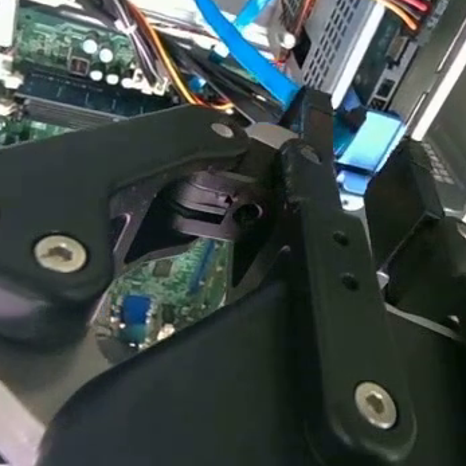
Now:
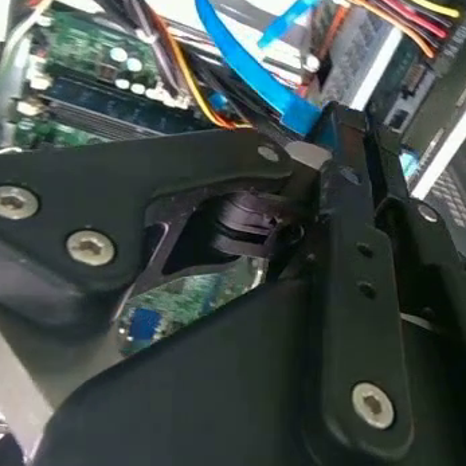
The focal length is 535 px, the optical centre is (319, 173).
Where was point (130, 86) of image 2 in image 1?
[104, 77]
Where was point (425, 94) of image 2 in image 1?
[408, 63]
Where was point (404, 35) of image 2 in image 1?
[387, 10]
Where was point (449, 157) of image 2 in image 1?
[431, 119]
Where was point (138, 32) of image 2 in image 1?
[118, 24]
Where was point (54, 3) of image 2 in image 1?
[20, 0]
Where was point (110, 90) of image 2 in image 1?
[84, 83]
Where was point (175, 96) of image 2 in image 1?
[153, 83]
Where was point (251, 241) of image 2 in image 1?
moved
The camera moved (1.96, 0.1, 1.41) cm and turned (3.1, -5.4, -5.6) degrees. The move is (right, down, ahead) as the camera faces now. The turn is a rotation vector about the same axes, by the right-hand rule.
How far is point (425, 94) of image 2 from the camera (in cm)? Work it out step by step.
Same point in image 1: (408, 63)
Lens distortion: small
Corrected for the turn = (408, 63) rotated by (-3.1, 5.4, 5.6) degrees = (469, 103)
Disparity in x = 469 - 425 = 44 px
Pixels from centre = 469 - 319 = 150 px
Depth = (focal length * move right - pixels from centre * move ahead) / disparity = (535 * 1.96 - 150 * 1.41) / 44 = (1048.6 - 211.5) / 44 = 837.1 / 44 = 19.0 cm
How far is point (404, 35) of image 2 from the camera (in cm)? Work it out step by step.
Same point in image 1: (387, 10)
Lens distortion: small
Corrected for the turn = (387, 10) rotated by (-3.1, 5.4, 5.6) degrees = (452, 48)
Disparity in x = 452 - 404 = 48 px
Pixels from centre = 452 - 319 = 133 px
Depth = (focal length * move right - pixels from centre * move ahead) / disparity = (535 * 1.96 - 133 * 1.41) / 48 = (1048.6 - 187.53) / 48 = 861.07 / 48 = 17.9 cm
